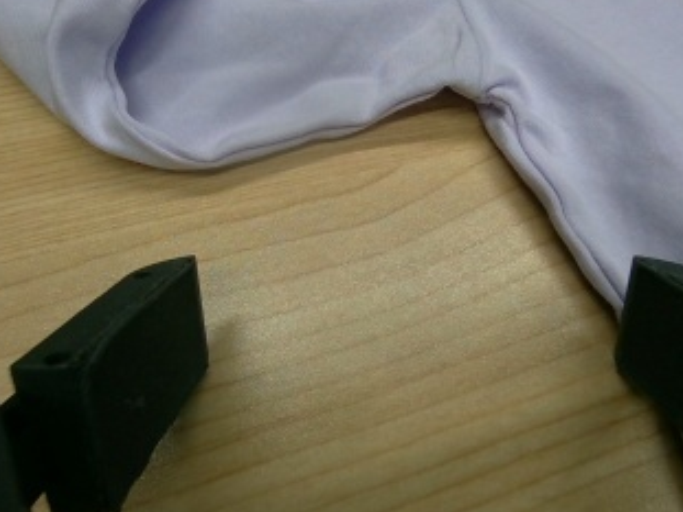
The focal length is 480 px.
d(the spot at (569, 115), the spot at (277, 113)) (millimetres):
76
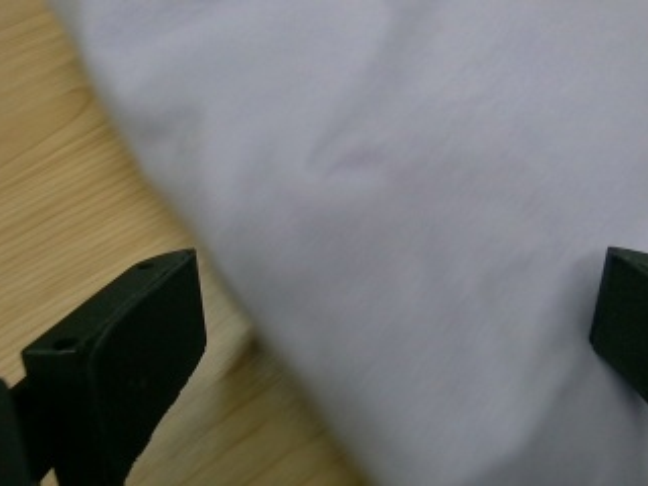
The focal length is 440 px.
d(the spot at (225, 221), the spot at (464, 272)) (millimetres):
55
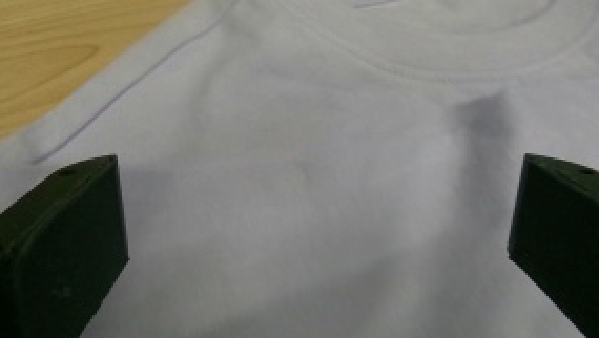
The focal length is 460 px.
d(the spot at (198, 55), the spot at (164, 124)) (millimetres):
29
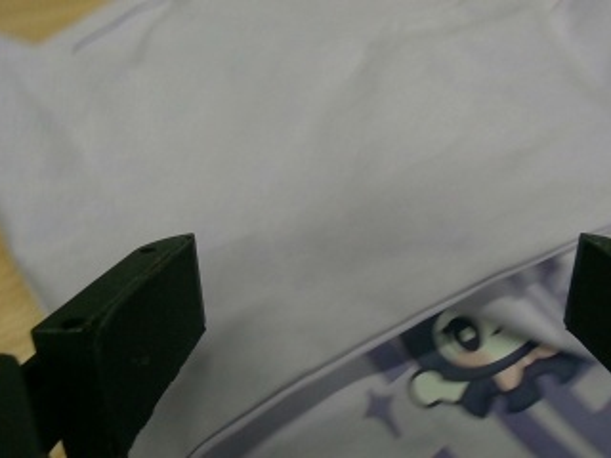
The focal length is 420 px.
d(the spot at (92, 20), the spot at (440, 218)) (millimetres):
195
